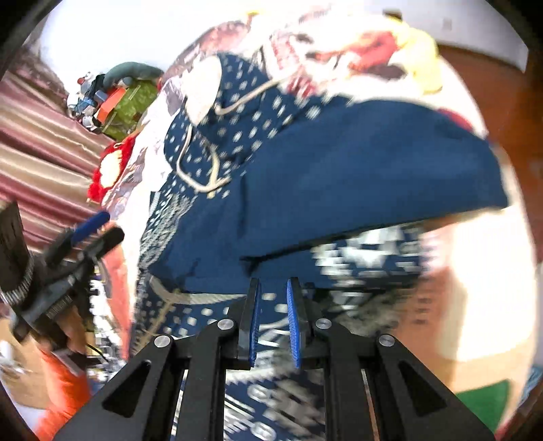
Prompt: Distance of the spot at pixel (182,76) from the lens?
Response: It's about 47.9 centimeters away.

Prompt: is the spot at pixel (312,110) closer than 40 centimeters to the camera
Response: Yes.

Prompt: For this image, determine the depth of the spot at pixel (320,392).
Response: I'd estimate 9.9 centimeters.

Prompt: Taking 40 centimeters as the threshold, is the spot at pixel (202,265) beyond it from the camera?
Response: No.

Prompt: What is the distance between the camera and the spot at pixel (109,284)?
Response: The camera is 38.7 centimeters from the spot at pixel (109,284).

Prompt: how much deeper in the frame is the spot at pixel (207,59) than the spot at pixel (390,71)
Response: Depth difference is 8.6 centimeters.

